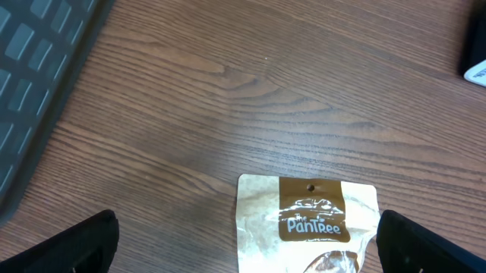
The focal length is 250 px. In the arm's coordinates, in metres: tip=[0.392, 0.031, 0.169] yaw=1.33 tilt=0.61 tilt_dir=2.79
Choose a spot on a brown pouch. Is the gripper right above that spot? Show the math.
Brown pouch: at (307, 219)
Where the gripper would land: (230, 191)
Gap right in the image ≈ 0.076 m
Gap up in the image ≈ -0.026 m
Image right, in the arm's axes = (cos(yaw), sin(yaw)) = (cos(1.33), sin(1.33)) = (0.238, 0.971)
Image up, in the arm's axes = (-sin(yaw), cos(yaw)) = (-0.971, 0.238)
Move = gap right · image right + gap up · image up = 0.076 · (0.238, 0.971) + (-0.026) · (-0.971, 0.238) = (0.043, 0.068) m
New position = tip + move = (0.392, 0.031) + (0.043, 0.068) = (0.435, 0.099) m
Length of the move = √(0.043² + 0.068²) = 0.080 m
Lined up (within 0.02 m)? 0.080 ≥ 0.02, so no
